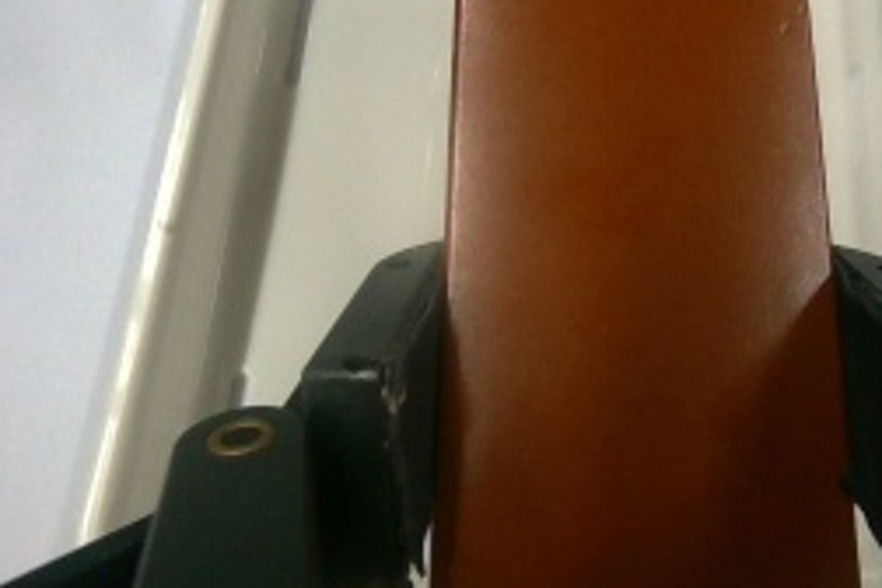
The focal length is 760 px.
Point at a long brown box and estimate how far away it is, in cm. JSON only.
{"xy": [645, 558], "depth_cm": 7.5}
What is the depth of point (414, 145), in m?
0.21
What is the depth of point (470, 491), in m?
0.08
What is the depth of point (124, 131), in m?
0.20
